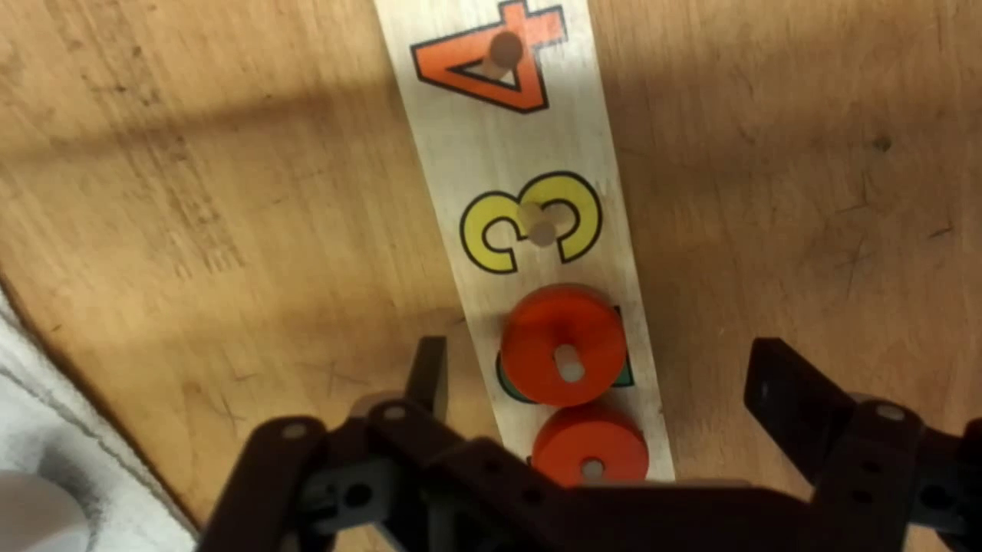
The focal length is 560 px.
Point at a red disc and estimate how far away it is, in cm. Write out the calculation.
Location: (548, 330)
Edges: (501, 346), (626, 346)
Span in pixels = 626 − 501 = 125 px
Real span ≈ 3.8 cm
Distance from the camera = focal length × real span ÷ span in pixels = 560 × 3.8 ÷ 125 = 17.0 cm
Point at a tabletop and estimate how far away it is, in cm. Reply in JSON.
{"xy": [768, 229], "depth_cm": 17.8}
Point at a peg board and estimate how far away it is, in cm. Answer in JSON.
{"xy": [502, 149], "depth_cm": 16.7}
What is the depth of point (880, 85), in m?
0.165
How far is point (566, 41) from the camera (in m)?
0.158
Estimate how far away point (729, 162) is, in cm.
17.1
